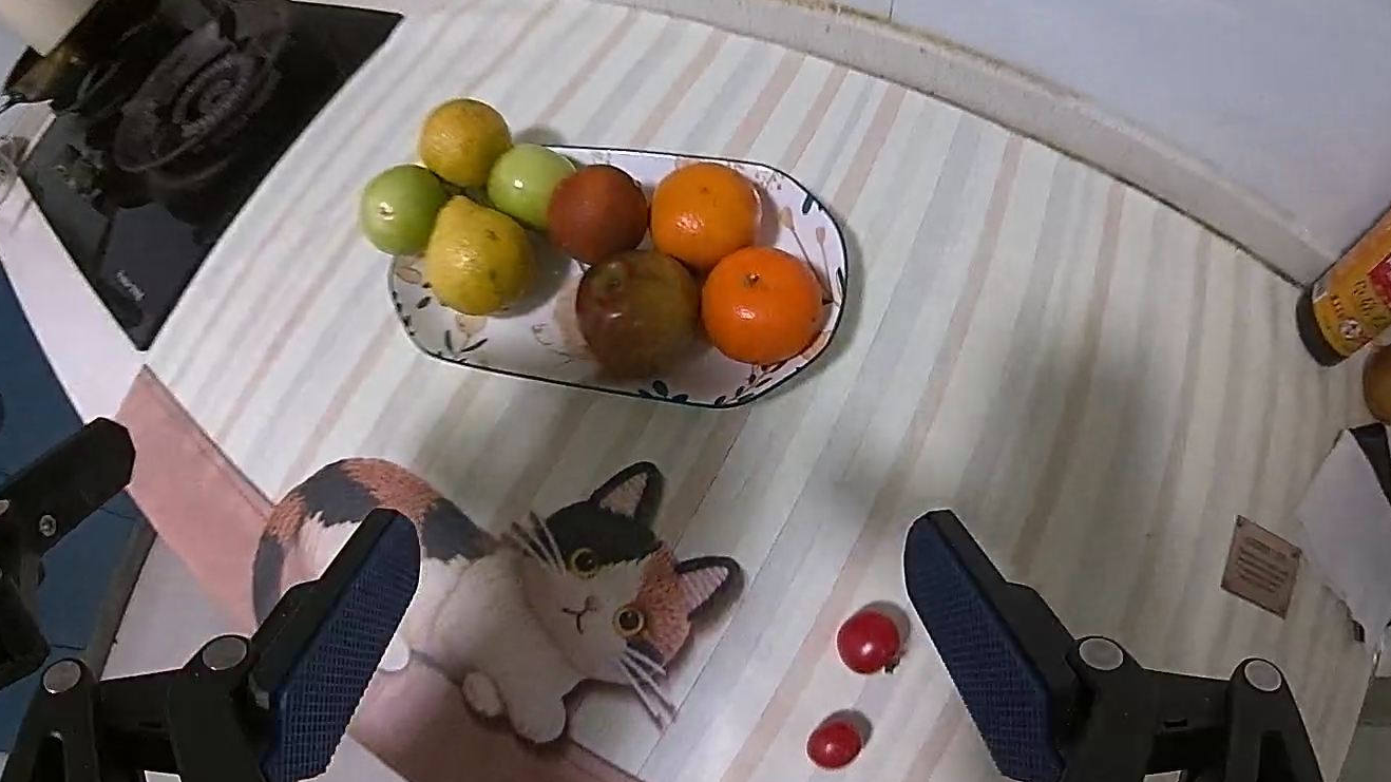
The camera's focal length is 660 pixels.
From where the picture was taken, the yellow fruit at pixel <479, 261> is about 34cm away.
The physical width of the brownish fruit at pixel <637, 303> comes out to 6cm.
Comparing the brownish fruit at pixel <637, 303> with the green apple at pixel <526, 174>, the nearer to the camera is the brownish fruit.
